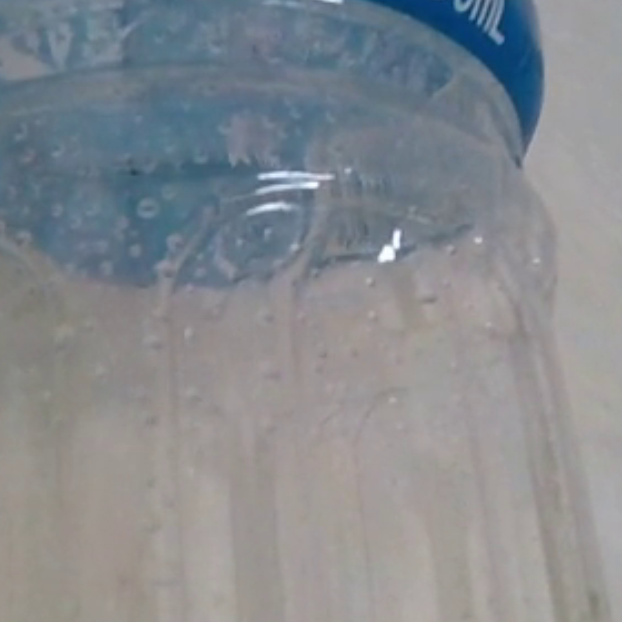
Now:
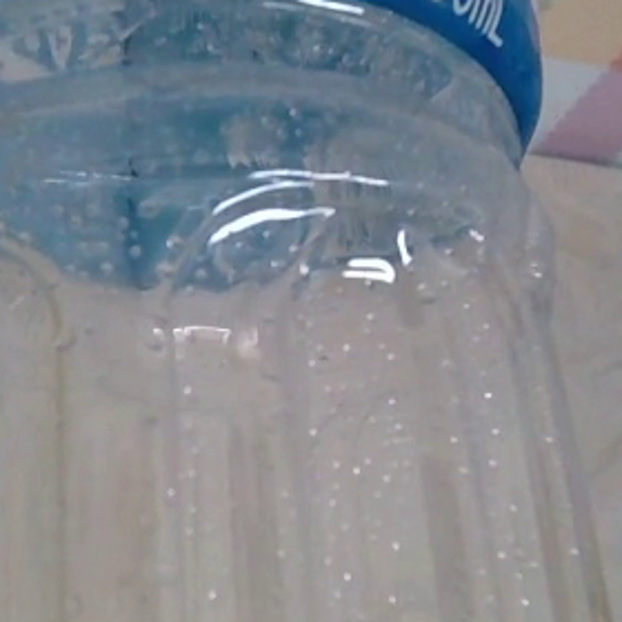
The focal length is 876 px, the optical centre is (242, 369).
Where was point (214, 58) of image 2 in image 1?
moved
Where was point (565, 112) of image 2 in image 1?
out of view
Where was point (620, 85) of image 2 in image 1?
out of view
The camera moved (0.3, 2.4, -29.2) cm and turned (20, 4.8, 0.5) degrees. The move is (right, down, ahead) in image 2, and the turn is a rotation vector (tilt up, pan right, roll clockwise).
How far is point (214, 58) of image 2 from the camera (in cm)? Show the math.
Same point in image 1: it moved, so can't triangulate
Estimated depth: about 7.5 cm
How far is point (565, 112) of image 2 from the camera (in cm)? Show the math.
Same point in image 1: out of view, so can't triangulate
Estimated depth: about 67.3 cm
